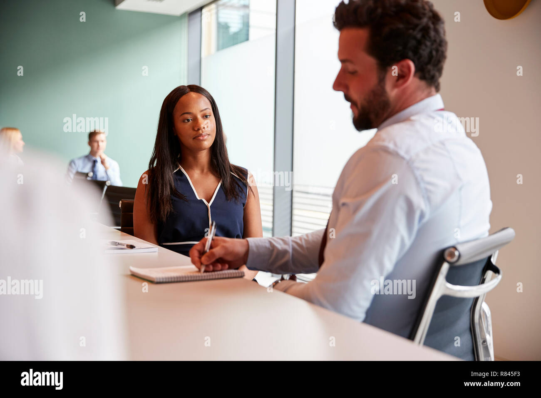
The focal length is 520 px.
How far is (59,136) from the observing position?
22.9 feet

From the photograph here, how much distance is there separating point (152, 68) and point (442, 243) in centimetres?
697

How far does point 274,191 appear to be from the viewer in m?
5.28

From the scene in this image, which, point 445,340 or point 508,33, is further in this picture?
point 508,33

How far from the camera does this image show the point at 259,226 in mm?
2484

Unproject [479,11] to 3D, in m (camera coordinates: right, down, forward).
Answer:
(1.16, -1.04, 2.87)

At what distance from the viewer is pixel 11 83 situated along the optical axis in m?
6.77

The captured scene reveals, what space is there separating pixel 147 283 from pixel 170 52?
671cm

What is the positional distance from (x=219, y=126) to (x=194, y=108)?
0.16 meters

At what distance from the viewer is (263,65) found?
566cm

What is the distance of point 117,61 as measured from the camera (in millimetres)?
7234

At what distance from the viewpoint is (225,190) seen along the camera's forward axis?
2.34 meters

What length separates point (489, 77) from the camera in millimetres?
2828

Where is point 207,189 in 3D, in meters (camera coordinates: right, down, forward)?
(-0.28, -0.04, 2.33)

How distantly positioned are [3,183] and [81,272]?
9 centimetres

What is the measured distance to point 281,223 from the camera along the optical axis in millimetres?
5266

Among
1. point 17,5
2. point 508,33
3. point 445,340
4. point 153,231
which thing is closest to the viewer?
point 445,340

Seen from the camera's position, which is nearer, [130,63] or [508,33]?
[508,33]

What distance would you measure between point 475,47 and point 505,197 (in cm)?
85

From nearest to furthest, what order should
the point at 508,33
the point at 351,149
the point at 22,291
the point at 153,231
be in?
the point at 22,291, the point at 153,231, the point at 508,33, the point at 351,149

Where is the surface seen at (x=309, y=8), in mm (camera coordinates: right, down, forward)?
(369, -1787, 4852)

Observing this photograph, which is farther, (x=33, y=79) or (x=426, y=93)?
(x=33, y=79)

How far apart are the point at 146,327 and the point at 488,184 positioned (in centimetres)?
81
